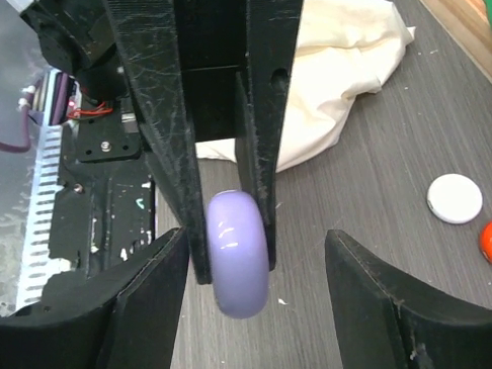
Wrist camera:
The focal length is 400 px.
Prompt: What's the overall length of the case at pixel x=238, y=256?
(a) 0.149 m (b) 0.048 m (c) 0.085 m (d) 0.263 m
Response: (b)

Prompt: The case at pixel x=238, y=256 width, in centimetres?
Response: 2.0 cm

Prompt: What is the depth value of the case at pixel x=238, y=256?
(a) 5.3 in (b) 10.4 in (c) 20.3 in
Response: (a)

